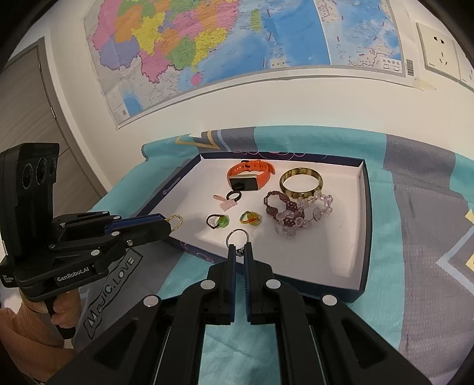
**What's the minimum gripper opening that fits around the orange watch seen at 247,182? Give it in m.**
0.06 meters

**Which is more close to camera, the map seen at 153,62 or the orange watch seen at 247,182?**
the orange watch

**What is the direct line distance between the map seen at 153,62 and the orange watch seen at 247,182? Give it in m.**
0.41 meters

